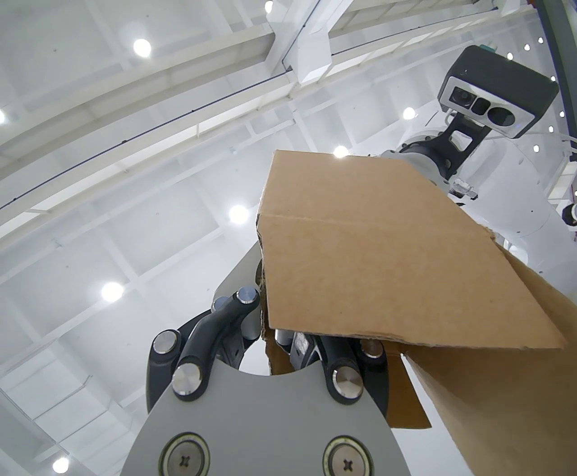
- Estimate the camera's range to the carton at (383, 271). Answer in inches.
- 2.9 in
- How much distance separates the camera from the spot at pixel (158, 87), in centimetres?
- 313.1 cm
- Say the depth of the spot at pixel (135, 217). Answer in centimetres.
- 362.5 cm
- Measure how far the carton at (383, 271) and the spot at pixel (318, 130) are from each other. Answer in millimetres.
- 4281 mm
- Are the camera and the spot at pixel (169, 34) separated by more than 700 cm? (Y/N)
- N
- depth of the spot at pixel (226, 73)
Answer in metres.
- 3.486 m
